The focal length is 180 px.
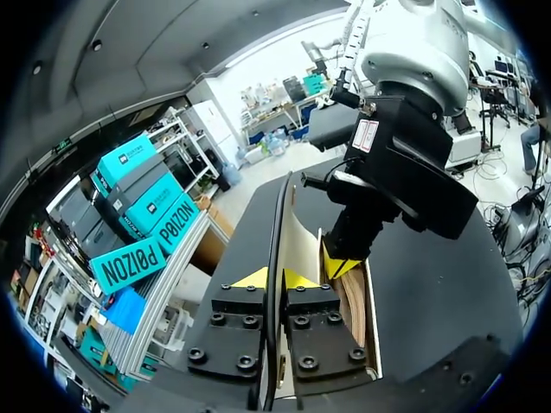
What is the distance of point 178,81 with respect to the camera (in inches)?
133.34

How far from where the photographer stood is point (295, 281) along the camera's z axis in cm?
9.6

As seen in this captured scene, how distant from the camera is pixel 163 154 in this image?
287.4 centimetres

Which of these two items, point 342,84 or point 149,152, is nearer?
point 342,84

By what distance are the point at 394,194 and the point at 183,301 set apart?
137.9 centimetres

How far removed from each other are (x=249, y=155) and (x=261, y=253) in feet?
13.518

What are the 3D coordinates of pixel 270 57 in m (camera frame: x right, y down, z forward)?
(-0.135, -3.875, 3.596)

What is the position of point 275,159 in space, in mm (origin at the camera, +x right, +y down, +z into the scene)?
(0, -1026, 3904)

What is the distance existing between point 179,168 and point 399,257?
3.587 metres

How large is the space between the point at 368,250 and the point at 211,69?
551.6 centimetres

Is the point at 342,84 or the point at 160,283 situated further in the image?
the point at 160,283

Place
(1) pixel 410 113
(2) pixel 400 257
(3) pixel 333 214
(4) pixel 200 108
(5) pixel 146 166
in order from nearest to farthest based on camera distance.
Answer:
1. (1) pixel 410 113
2. (2) pixel 400 257
3. (3) pixel 333 214
4. (5) pixel 146 166
5. (4) pixel 200 108

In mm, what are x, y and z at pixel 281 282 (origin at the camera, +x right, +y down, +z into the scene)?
(4, 45, 101)

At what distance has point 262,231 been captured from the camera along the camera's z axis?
0.557m

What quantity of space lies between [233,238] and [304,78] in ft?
14.599

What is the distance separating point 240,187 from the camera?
3651 millimetres

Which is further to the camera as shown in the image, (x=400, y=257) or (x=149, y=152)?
(x=149, y=152)

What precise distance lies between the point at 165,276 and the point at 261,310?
81.7 cm

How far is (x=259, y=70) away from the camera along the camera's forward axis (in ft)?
12.727

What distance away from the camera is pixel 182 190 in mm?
970

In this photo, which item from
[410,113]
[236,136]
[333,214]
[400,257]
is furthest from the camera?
[236,136]

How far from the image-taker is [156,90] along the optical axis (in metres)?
2.950

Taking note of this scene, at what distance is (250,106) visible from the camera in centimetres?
456.6
